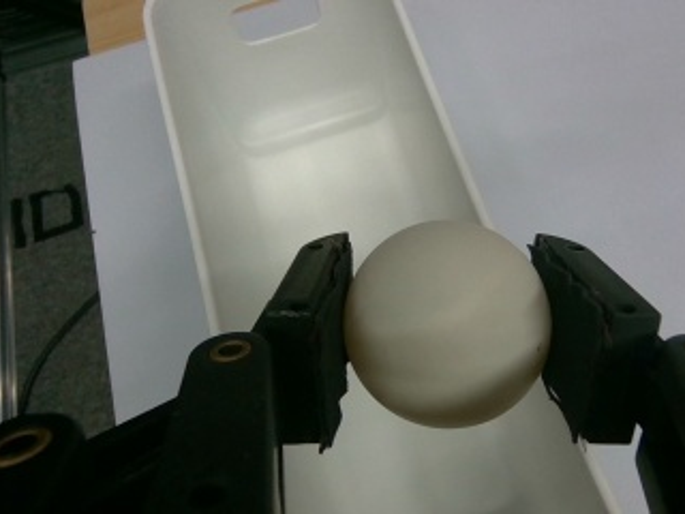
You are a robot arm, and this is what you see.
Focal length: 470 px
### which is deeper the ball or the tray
tray

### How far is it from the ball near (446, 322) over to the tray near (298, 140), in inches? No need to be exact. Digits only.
8

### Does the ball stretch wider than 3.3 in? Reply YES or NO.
NO

